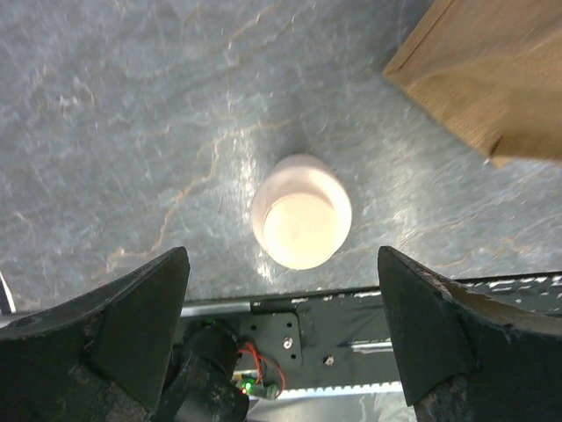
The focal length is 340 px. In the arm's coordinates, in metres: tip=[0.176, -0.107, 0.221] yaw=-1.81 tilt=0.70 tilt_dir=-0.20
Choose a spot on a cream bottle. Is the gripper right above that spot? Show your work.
Cream bottle: at (301, 211)
Where the gripper would land: (285, 227)
Offset right in the image ~ 0.010 m
Offset up in the image ~ 0.010 m
Image right, in the arm's axes = (cos(yaw), sin(yaw)) = (cos(-1.81), sin(-1.81)) = (-0.237, -0.972)
Image up, in the arm's axes = (-sin(yaw), cos(yaw)) = (0.972, -0.237)
Move = offset right * image right + offset up * image up = 0.010 * (-0.237, -0.972) + 0.010 * (0.972, -0.237) = (0.007, -0.012) m
New position = tip + move = (0.176, -0.107) + (0.007, -0.012) = (0.183, -0.119) m
Length of the move = sqrt(0.007**2 + (-0.012)**2) = 0.014 m
Lined up (within 0.02 m)? 0.014 < 0.02, so yes
